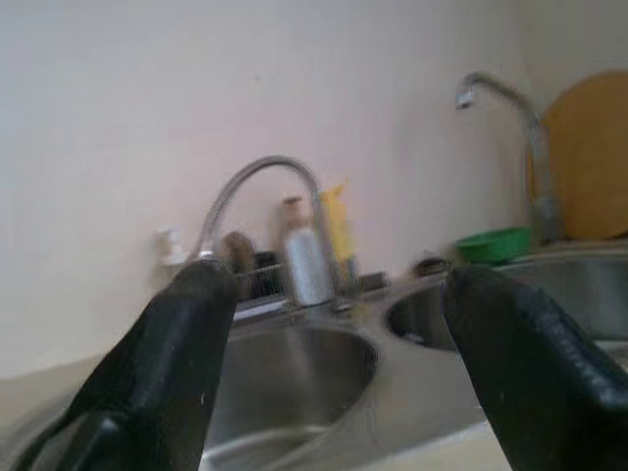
### I want the one farther from the camera, the spot at pixel (x=488, y=121) or the spot at pixel (x=160, y=294).
spot at pixel (x=488, y=121)

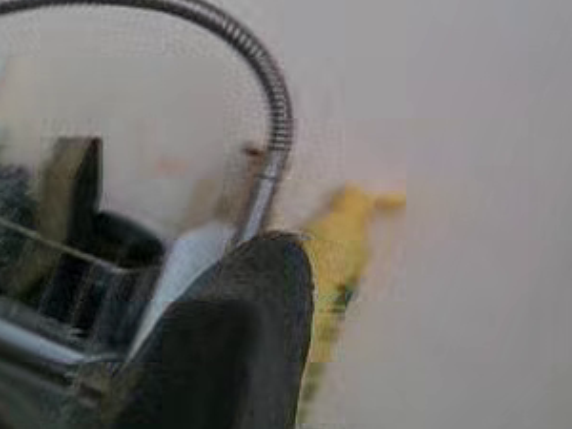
### I want the one farther from the camera, the spot at pixel (x=456, y=163) or the spot at pixel (x=281, y=298).
spot at pixel (x=456, y=163)

